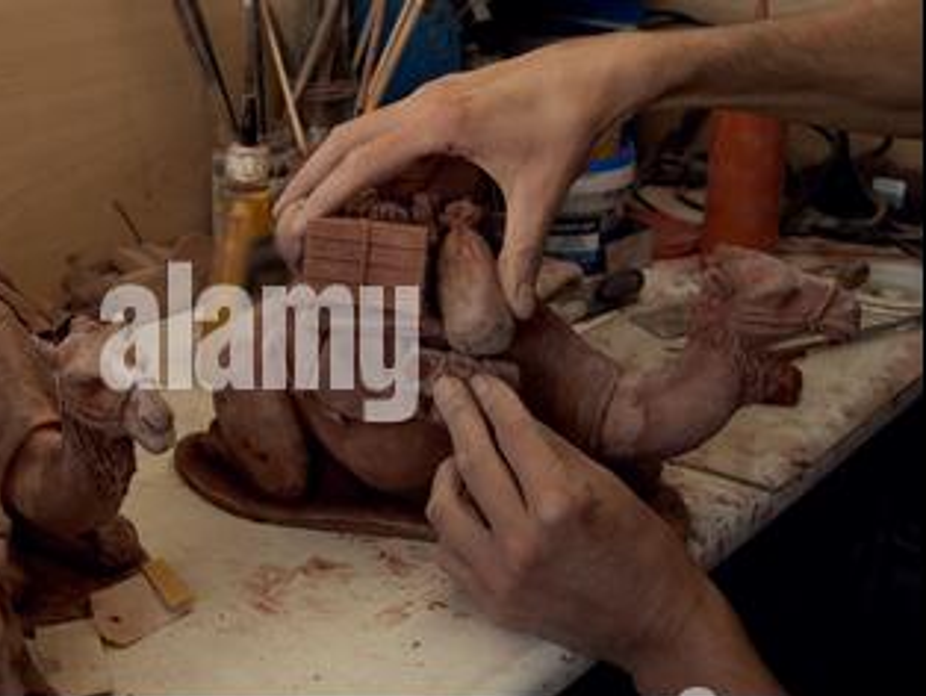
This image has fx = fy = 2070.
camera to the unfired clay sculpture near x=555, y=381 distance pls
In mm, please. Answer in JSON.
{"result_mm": 868}
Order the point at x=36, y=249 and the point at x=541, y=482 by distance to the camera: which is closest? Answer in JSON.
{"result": "point at x=541, y=482"}
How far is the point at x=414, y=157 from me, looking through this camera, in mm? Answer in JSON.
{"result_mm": 832}
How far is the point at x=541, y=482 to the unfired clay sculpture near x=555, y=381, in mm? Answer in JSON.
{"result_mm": 85}
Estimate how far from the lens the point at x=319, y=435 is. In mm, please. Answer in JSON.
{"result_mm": 893}
